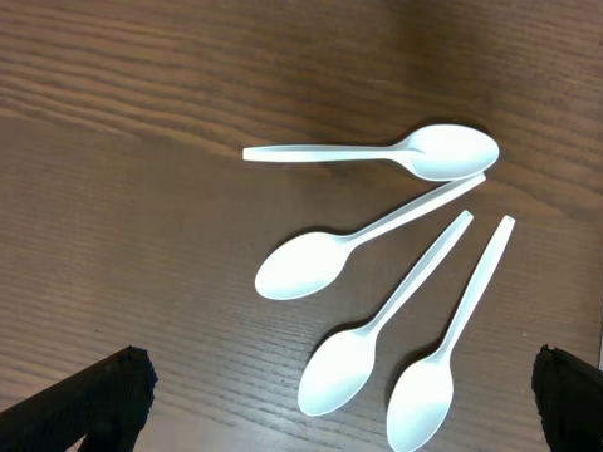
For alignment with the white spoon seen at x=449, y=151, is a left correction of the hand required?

no

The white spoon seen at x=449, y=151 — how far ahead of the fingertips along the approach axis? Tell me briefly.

I'd say 19.4 cm.

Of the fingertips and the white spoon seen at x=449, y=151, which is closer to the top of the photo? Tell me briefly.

The white spoon seen at x=449, y=151 is closer to the top edge than the fingertips.

